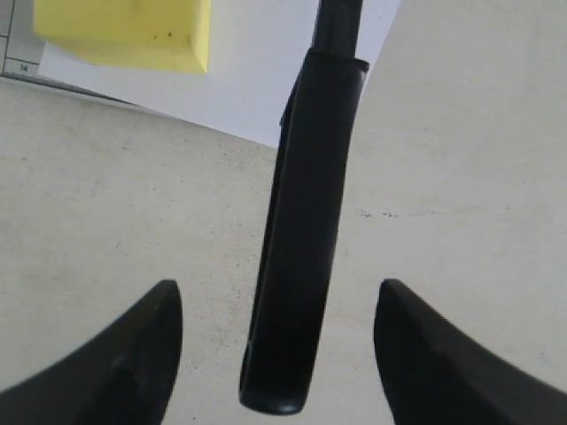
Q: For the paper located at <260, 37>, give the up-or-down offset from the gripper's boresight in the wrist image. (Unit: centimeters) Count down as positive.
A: -6.8
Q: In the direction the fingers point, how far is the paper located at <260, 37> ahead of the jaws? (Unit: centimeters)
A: 14.6
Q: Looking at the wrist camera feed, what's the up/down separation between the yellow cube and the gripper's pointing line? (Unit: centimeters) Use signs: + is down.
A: -7.0
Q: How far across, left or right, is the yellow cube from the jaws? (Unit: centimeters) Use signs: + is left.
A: +4.9
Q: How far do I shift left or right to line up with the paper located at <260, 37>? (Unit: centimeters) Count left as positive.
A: +0.9
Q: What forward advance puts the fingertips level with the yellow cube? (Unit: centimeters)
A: 8.2
